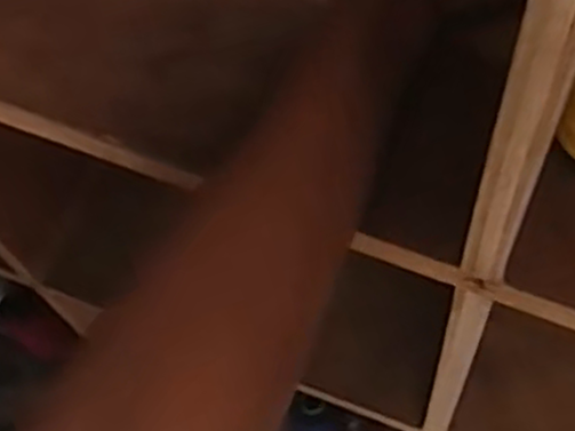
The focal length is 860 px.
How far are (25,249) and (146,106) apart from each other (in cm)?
25.0

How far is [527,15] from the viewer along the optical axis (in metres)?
0.204

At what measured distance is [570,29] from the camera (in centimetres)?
20.1

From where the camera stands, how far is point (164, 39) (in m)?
0.413

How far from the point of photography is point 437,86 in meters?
0.401

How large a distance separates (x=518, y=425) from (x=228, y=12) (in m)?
0.386

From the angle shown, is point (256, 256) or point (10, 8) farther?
point (10, 8)

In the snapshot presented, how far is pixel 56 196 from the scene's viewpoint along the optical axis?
1.902 feet

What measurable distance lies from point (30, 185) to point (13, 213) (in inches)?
1.10

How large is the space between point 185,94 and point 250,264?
0.480ft

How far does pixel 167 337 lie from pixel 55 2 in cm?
22.7

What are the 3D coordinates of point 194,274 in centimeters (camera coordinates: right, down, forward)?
(-2.8, 1.8, 27.2)

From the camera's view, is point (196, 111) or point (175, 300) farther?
point (196, 111)

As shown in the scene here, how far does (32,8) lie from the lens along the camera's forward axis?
1.398ft

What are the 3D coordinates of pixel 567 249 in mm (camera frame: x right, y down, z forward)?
(117, 14, 350)

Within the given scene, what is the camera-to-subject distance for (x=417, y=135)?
41.6 cm

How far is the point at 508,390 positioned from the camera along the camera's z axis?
0.630m

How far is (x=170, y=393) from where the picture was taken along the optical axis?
252 millimetres

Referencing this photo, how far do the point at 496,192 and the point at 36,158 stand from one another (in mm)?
357

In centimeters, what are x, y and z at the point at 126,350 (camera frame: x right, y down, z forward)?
(-4.7, 4.0, 26.4)
